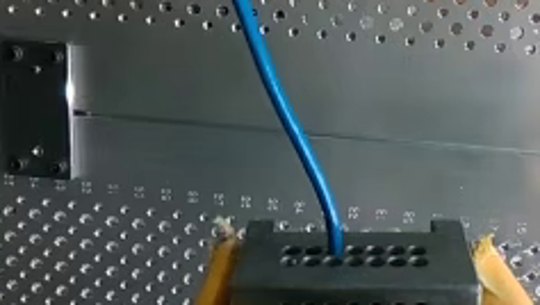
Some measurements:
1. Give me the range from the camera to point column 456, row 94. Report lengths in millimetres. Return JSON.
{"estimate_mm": 459}
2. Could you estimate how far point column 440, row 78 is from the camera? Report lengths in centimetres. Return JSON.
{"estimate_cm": 46.0}
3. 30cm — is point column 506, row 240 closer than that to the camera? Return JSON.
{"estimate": false}
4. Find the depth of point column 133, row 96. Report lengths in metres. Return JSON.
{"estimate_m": 0.506}
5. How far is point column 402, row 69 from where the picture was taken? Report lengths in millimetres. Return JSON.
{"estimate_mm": 463}
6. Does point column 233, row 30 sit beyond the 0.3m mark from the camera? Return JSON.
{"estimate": true}
